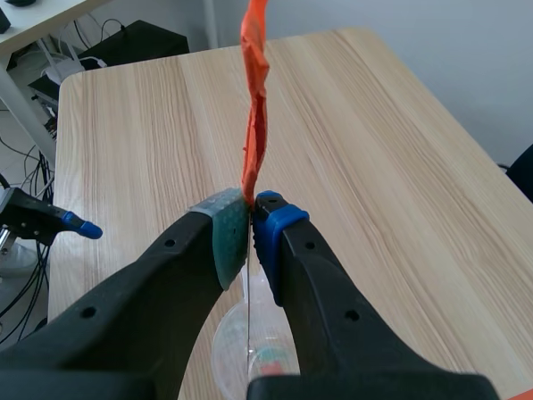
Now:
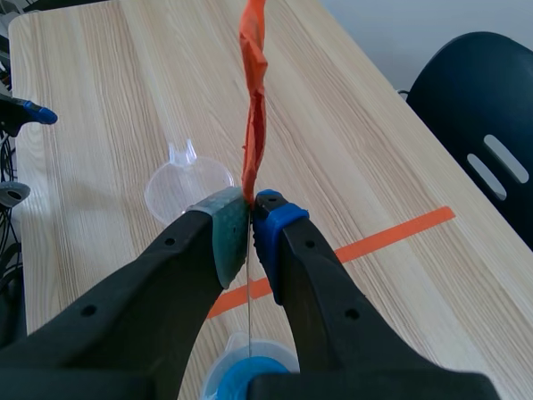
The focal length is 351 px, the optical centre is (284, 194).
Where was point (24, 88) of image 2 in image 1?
[68, 161]
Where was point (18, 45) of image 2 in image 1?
[67, 108]
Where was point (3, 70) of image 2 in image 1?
[53, 115]
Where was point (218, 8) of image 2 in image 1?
[286, 67]
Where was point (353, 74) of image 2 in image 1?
[452, 154]
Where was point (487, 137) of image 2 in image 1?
out of view
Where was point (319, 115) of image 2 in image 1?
[415, 209]
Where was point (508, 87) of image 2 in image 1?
out of view
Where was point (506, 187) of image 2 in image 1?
out of view
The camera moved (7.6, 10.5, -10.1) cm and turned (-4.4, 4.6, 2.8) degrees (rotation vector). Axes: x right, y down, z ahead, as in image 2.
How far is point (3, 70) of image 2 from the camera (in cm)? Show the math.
Match in image 1: (53, 115)
Lens distortion: too large to triangulate
Depth by eye ≈ 101.1 cm
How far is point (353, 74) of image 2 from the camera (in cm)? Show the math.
Match in image 1: (452, 154)
Lens distortion: small
With the camera's turn undone = (452, 154) rotated by (4.4, -4.6, -2.8) degrees = (418, 121)
Shift in x = 418 − 353 = 65 px
Pixels from centre = 418 − 284 = 134 px
Depth = (focal length × move right − pixels from centre × move ahead) / shift = (351 × 7.6 − 134 × (-10.1)) / 65 = (2667.6 − (-1353.4)) / 65 = 4021 / 65 = 61.9 cm
